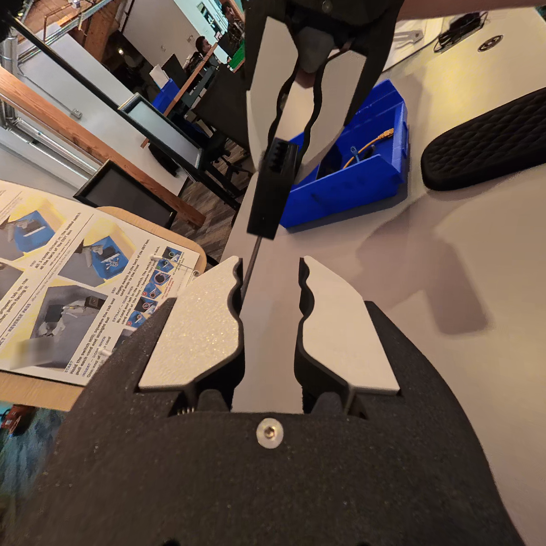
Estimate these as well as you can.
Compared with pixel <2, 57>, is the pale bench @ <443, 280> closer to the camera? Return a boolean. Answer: true
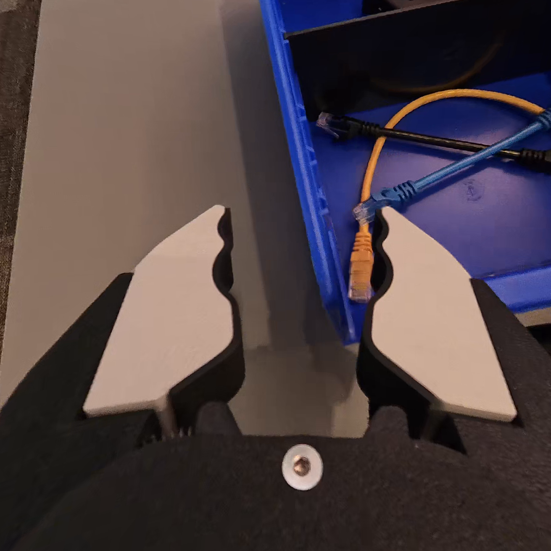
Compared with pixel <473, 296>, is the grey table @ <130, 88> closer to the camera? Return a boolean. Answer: false
